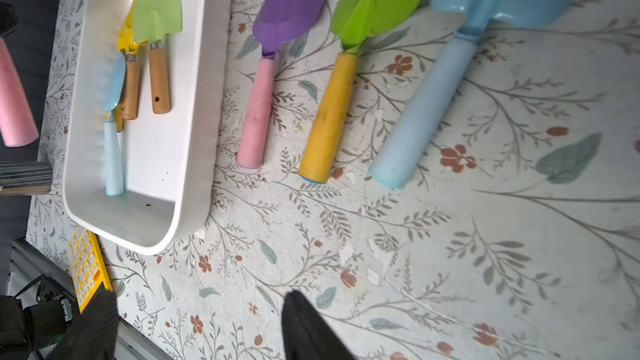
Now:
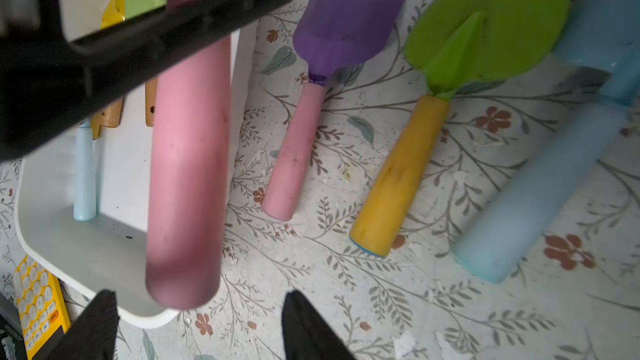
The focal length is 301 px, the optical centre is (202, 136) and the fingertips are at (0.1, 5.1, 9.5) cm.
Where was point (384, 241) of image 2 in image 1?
[319, 170]
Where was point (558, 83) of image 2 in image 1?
[443, 28]
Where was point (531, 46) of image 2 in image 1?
[405, 3]
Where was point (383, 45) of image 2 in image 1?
[316, 20]
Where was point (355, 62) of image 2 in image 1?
[294, 37]
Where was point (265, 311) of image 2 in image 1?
[248, 245]
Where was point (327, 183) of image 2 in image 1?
[286, 136]
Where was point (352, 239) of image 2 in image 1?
[302, 175]
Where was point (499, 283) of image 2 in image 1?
[400, 188]
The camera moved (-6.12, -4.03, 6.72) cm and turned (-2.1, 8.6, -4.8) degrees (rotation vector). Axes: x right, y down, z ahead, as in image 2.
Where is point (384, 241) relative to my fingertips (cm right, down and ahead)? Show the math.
In image 1: (319, 170)
Lens distortion: small
With the camera's turn undone = (319, 170) rotated by (2.1, -8.6, 4.8) degrees = (267, 165)
Parallax in x = 267 - 384 = -117 px
Pixels from centre = 267 - 202 = 65 px
Depth = (focal length * move right - pixels from centre * move ahead) / parallax = (301 * (-6.12) - 65 * 6.72) / (-117) = (-1842.12 - 436.8) / (-117) = -2278.92 / (-117) = 19.5 cm
Right of the camera ~ 11.8 cm
Down from the camera ~ 6.3 cm
From the fingertips = (right, down, depth) - fingertips = (11.8, 6.3, 19.5) - (0.1, 5.1, 9.5) = (11.7, 1.2, 10.0) cm
Would the fingertips close on that exact spot? no
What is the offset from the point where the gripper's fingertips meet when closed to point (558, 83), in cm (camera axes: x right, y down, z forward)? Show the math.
In image 1: (443, 28)
Lens distortion: small
With the camera's turn undone = (443, 28) rotated by (2.1, -8.6, 4.8) degrees = (386, 44)
Parallax in x = 386 - 558 = -172 px
Pixels from centre = 386 - 202 = 184 px
Depth = (focal length * move right - pixels from centre * move ahead) / parallax = (301 * (-6.12) - 184 * 6.72) / (-172) = (-1842.12 - 1236.48) / (-172) = -3078.6 / (-172) = 17.9 cm
Right of the camera ~ 21.3 cm
Down from the camera ~ -2.9 cm
From the fingertips = (right, down, depth) - fingertips = (21.3, -2.9, 17.9) - (0.1, 5.1, 9.5) = (21.2, -8.0, 8.4) cm
Would the fingertips close on that exact spot? no
